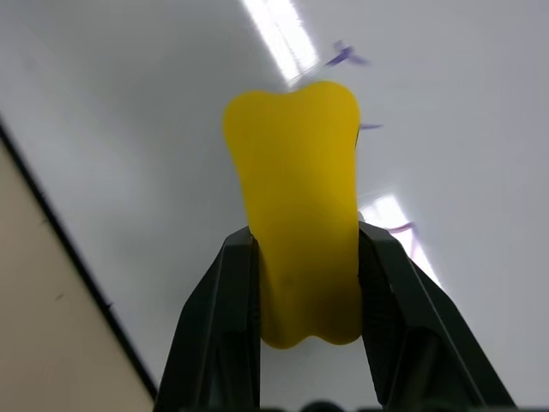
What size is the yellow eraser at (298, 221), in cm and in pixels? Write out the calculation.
True size ≈ 5.9 cm
Opposite edges: (289, 92), (307, 336)
Apparent size = √((307 − 289)² + (336 − 92)²) = 245 px
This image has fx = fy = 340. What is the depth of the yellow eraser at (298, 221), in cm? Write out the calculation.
Depth = focal length × true size ÷ apparent size = 340 × 5.9 ÷ 245 = 8.2 cm
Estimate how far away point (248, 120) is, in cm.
8.2
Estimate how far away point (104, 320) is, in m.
0.118
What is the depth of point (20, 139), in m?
0.111
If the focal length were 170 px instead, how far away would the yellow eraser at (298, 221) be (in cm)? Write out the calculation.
Depth = focal length × true size ÷ apparent size = 170 × 5.9 ÷ 245 = 4.1 cm
